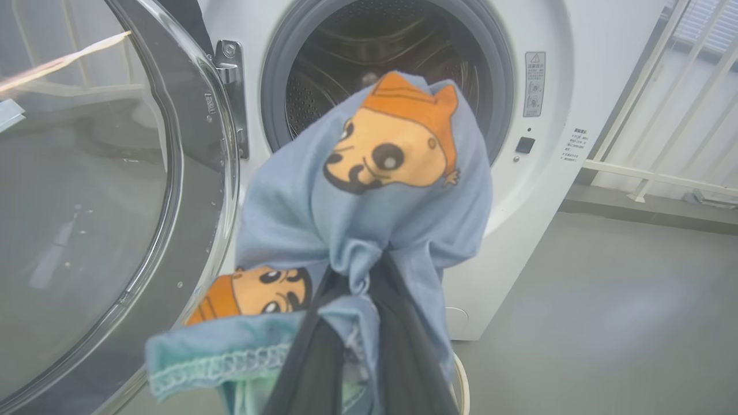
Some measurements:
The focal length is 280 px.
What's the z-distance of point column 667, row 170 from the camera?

Point column 667, row 170 appears at a camera distance of 1.312 m.

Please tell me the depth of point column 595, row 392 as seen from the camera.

From the lens, point column 595, row 392 is about 0.551 m away.

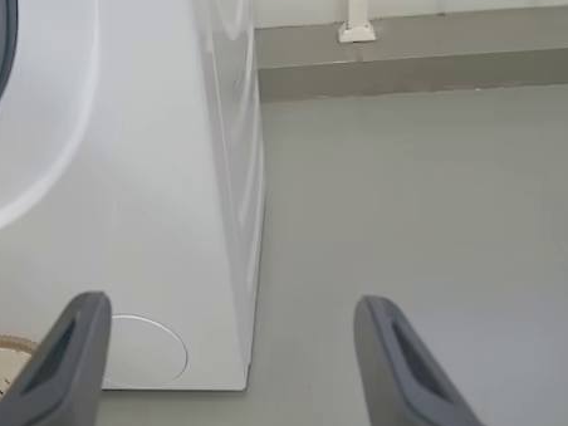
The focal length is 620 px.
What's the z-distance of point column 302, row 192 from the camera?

Point column 302, row 192 appears at a camera distance of 0.919 m.

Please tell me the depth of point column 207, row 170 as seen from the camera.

From the lens, point column 207, row 170 is about 0.448 m away.

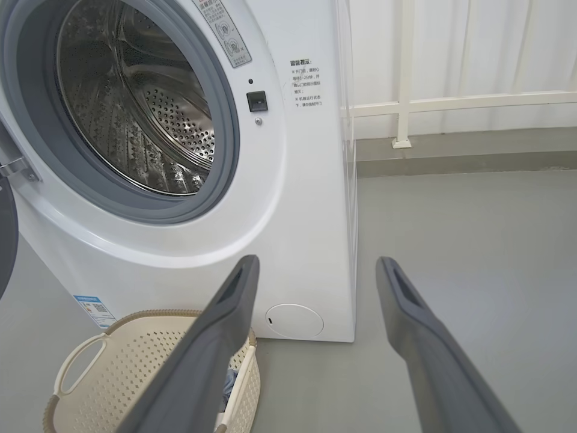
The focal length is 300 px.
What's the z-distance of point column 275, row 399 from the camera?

Point column 275, row 399 appears at a camera distance of 0.484 m.

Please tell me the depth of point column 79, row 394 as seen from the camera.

From the lens, point column 79, row 394 is about 0.445 m away.

